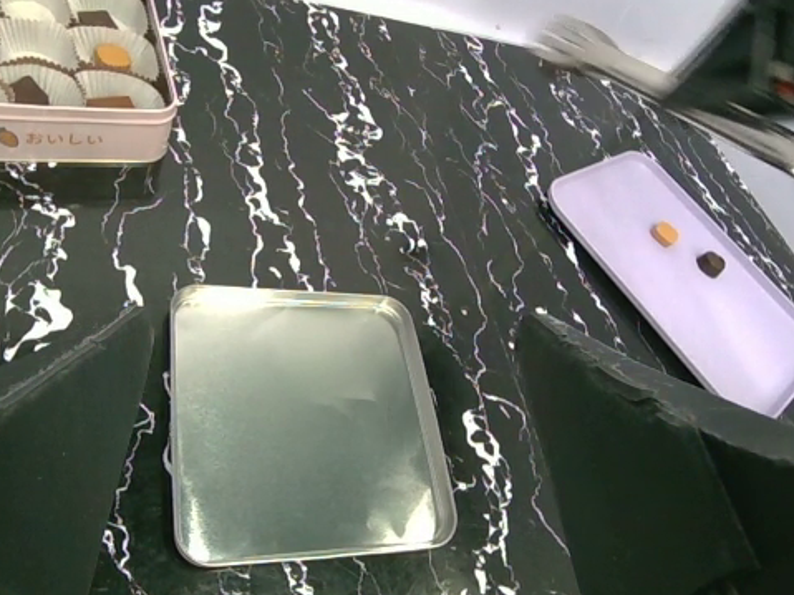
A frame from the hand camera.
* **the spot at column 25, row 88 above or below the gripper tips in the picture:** above
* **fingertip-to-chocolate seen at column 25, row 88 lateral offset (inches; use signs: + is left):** 9.3
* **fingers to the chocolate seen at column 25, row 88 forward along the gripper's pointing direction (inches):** 12.5
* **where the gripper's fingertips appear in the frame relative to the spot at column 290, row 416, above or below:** above
